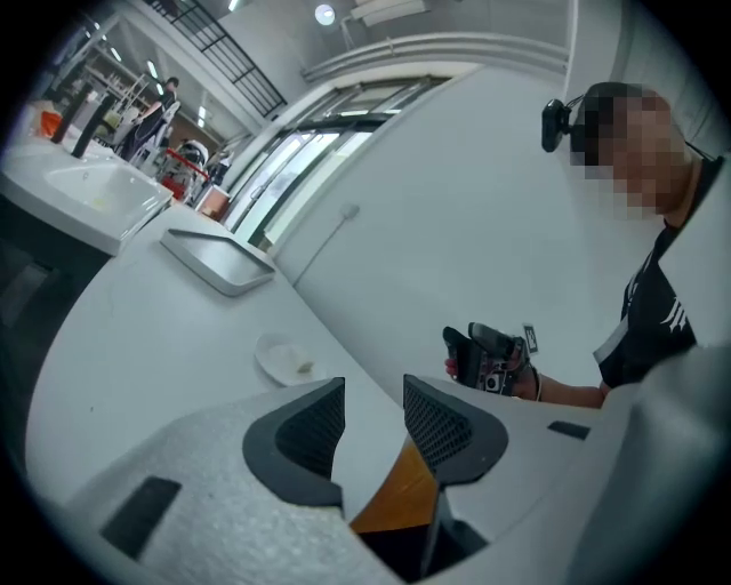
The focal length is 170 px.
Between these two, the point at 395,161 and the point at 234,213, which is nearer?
the point at 395,161

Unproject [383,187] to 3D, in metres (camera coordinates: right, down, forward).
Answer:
(0.081, -0.596, 0.894)

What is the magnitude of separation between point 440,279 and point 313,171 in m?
2.076

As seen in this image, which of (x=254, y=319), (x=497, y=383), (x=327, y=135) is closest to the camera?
(x=497, y=383)

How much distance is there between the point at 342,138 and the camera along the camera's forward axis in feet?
6.029

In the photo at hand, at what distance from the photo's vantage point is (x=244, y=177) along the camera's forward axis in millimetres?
2714

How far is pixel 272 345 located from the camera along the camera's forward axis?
12.86 inches

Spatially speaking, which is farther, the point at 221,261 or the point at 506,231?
the point at 506,231

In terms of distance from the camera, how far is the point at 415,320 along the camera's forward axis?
0.664 m

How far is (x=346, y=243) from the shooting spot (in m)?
0.877

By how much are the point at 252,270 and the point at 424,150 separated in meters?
1.160

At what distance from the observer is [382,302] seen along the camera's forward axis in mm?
730

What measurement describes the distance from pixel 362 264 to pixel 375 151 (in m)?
0.883

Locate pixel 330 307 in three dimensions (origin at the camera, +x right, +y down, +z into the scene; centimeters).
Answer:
(-18.3, 7.5, 81.1)

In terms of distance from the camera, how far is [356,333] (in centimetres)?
73.1

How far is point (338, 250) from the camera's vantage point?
88.2 centimetres

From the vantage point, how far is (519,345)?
23.3 cm

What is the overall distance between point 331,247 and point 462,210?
67.9 cm

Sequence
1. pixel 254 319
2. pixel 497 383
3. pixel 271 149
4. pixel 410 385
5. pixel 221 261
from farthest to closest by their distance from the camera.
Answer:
1. pixel 271 149
2. pixel 221 261
3. pixel 254 319
4. pixel 497 383
5. pixel 410 385

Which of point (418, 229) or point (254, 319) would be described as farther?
point (418, 229)

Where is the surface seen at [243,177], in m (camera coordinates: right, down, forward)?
(-2.613, -2.400, 2.743)

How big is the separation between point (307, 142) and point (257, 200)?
1281 millimetres

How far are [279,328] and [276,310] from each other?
0.096 meters
